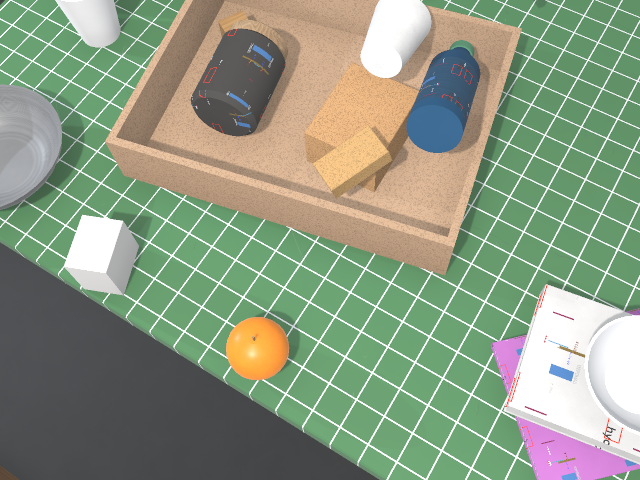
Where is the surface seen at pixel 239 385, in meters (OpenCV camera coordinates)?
(-0.084, 0.153, 0.754)

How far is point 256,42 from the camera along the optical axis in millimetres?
841

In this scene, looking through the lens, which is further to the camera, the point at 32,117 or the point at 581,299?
the point at 32,117

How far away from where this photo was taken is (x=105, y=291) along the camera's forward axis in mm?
801

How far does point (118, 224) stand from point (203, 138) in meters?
0.175

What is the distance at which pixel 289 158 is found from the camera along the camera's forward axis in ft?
2.846

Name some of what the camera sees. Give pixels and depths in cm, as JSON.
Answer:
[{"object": "box", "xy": [352, 161], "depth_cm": 76.9}, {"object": "cup", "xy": [394, 35], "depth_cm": 80.4}]

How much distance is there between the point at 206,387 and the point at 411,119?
1.031 metres

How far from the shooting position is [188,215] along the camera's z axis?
2.765 ft

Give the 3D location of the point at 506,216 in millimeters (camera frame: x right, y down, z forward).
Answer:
(214, -27, 827)

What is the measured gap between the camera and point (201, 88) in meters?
0.821

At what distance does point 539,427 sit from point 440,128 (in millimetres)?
318

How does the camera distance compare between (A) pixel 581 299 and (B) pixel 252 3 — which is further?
(B) pixel 252 3

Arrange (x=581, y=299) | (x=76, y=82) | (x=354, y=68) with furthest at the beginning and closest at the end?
(x=76, y=82), (x=354, y=68), (x=581, y=299)

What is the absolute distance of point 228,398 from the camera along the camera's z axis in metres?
1.597

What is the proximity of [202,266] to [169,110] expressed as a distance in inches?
8.66

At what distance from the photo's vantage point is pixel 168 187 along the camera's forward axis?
33.59 inches

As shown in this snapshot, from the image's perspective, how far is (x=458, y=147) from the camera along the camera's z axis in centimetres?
86.5
